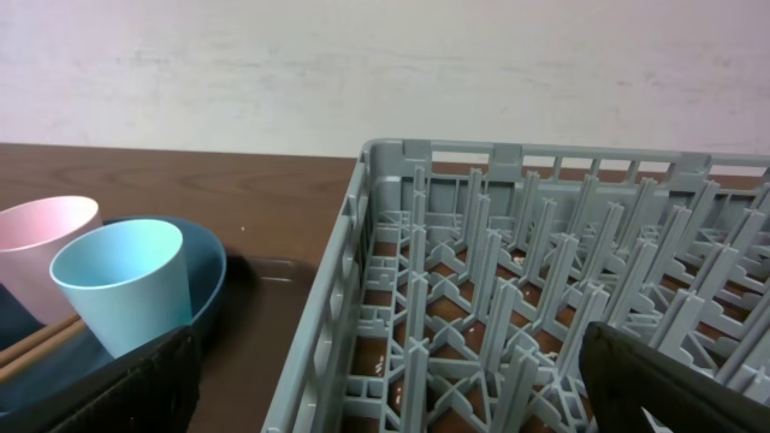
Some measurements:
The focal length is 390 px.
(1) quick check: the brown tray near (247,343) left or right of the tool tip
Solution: left
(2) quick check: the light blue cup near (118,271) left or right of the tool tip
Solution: left
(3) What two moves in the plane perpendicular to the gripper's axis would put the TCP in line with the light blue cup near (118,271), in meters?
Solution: left 0.194; down 0.085
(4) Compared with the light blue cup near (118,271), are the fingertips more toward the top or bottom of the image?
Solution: bottom
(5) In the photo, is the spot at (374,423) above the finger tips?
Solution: no
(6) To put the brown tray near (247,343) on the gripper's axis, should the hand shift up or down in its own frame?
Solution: down
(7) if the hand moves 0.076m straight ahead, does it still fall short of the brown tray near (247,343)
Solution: yes
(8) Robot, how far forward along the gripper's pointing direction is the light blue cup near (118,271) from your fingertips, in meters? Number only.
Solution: 0.168
